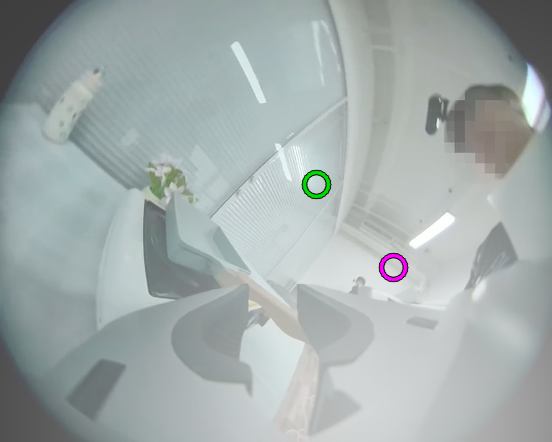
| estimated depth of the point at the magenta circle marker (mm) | 2870 |
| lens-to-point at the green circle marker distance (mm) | 1209 |
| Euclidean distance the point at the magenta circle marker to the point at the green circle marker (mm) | 3830 |
